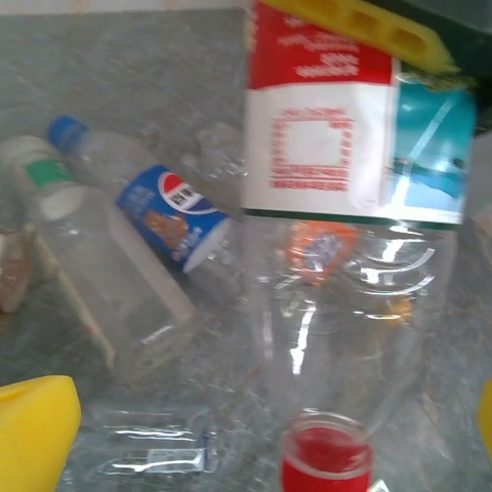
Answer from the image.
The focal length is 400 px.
distance left right from fingers to the white-capped bottle near [73, 256]? Answer in cm. Just the number. Count right as positive. -13.3
how much do i slide the jaws over and up or down so they're lined up on the red-capped bottle near [350, 154]
Answer in cm. Just the number. Use signs: + is right and down. [1.9, -4.8]
The Pepsi bottle near [170, 220], left of the hand or right of it? left
Quick one: depth of the Pepsi bottle near [170, 220]? Answer in cm. Just the number. 31.5
Is the white-capped bottle near [73, 256] beyond where the jaws end up after a 40 cm advance along their pointing direction? (yes/no) no
